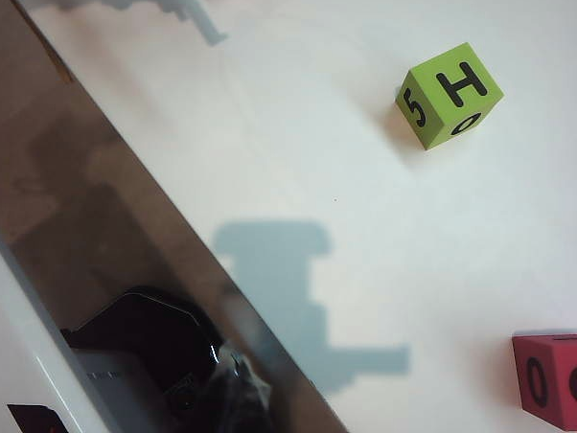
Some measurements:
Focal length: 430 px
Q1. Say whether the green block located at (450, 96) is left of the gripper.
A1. no

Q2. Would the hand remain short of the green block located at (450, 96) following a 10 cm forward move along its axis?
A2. yes

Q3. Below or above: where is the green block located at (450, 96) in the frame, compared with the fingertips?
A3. above

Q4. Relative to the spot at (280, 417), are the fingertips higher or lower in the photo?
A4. higher

